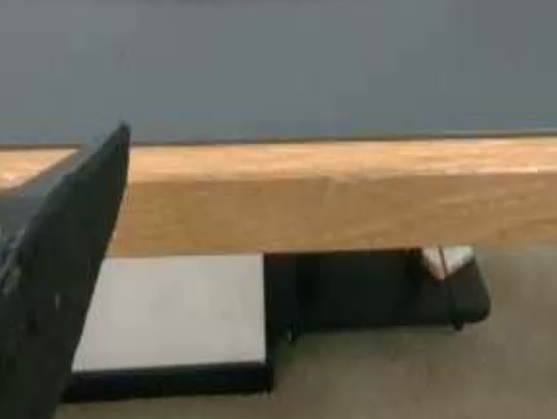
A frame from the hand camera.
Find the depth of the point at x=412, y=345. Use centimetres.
The depth is 123.6 cm.
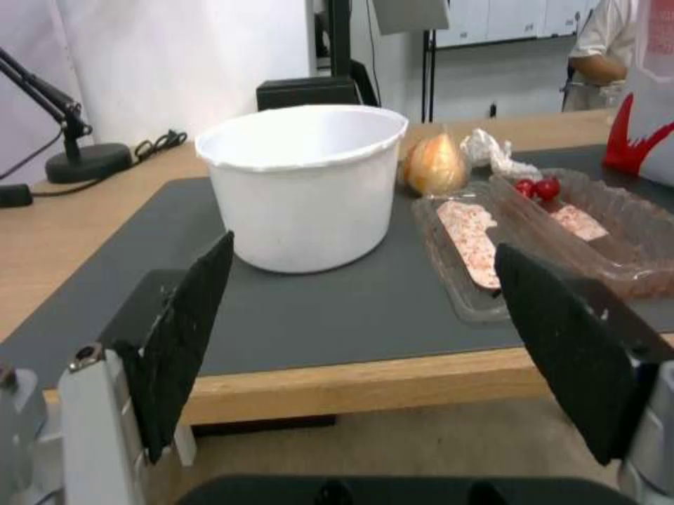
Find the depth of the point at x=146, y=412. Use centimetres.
The depth is 7.5 cm.
